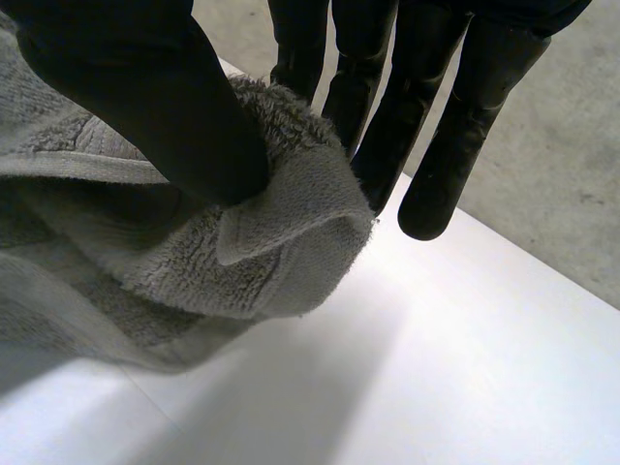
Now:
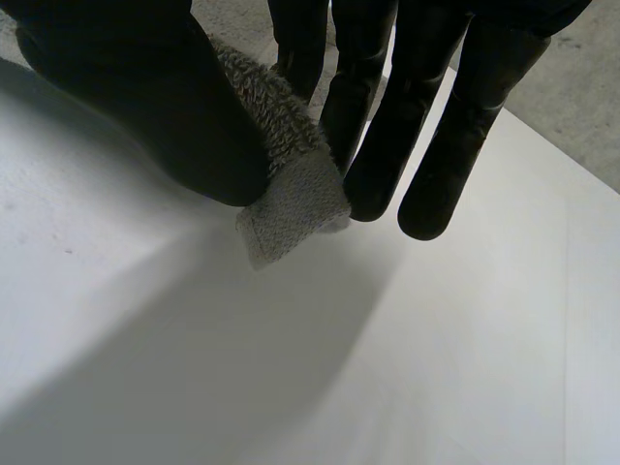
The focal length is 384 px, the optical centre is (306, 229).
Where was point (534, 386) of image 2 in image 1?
out of view
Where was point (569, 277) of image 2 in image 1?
out of view
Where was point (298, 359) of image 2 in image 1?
out of view
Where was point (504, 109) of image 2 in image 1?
[535, 259]
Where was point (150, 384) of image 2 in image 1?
out of view
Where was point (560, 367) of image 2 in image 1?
out of view
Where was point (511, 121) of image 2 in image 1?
[546, 273]
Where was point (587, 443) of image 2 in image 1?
out of view
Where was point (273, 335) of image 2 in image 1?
out of view
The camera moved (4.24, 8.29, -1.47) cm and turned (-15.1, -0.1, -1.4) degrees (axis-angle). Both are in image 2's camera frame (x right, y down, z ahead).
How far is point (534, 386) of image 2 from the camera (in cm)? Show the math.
In image 1: out of view, so can't triangulate
Depth ~ 24.1 cm
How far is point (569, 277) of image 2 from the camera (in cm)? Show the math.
In image 1: out of view, so can't triangulate
Depth ~ 33.2 cm
